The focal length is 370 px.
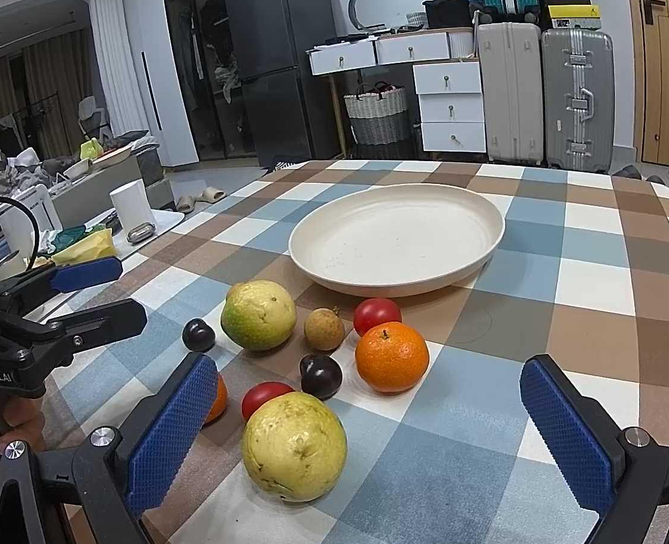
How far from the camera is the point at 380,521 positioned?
5.72 inches

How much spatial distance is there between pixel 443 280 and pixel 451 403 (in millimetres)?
97

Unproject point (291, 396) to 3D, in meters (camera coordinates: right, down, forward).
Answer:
(-0.021, 0.060, 0.168)

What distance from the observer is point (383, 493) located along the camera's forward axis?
0.158m

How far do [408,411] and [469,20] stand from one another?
82.11 inches

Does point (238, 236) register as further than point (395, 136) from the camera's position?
No

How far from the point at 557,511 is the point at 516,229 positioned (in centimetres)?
28.8

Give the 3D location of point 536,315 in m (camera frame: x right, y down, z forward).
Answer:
(0.147, 0.033, 0.239)

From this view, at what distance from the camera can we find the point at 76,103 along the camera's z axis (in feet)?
11.320

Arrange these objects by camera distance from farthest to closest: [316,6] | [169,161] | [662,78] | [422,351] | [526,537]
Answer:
1. [169,161]
2. [316,6]
3. [662,78]
4. [422,351]
5. [526,537]

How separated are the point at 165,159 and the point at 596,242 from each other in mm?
3924

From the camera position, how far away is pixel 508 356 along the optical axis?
8.47 inches

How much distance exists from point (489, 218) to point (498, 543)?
293mm

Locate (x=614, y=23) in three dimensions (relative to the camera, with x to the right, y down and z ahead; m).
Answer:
(1.588, -1.444, 1.276)

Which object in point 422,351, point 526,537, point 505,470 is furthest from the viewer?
point 422,351

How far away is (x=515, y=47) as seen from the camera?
4.600 ft

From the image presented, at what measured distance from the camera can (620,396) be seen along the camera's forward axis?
159 mm

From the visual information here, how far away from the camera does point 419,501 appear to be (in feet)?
0.494

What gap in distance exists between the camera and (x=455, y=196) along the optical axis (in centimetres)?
39.0

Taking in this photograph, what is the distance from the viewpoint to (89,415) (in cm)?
23.3

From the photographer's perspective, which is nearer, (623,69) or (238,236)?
(238,236)

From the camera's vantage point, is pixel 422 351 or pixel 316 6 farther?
pixel 316 6

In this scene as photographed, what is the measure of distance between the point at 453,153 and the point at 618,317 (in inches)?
77.07
